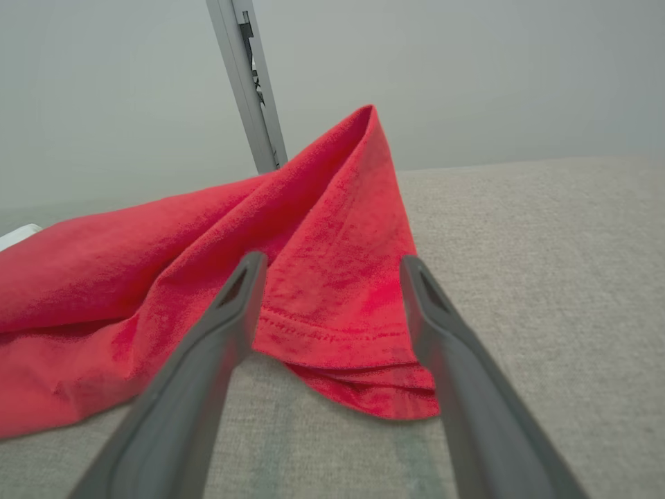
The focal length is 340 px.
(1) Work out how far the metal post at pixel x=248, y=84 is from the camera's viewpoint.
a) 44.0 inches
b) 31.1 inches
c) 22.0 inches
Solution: c
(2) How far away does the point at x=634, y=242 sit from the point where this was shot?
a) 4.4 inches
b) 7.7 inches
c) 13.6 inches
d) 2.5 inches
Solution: b
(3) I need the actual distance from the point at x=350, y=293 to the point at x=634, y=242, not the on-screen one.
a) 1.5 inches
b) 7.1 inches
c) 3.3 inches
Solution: b
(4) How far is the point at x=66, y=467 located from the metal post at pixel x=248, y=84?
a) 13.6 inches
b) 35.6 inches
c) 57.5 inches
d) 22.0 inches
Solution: d
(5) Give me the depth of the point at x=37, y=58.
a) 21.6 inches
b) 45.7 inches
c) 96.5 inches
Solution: a
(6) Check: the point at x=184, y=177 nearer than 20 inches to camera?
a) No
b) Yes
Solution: a
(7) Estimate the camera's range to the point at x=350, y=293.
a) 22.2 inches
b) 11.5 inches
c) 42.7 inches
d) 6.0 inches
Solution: d
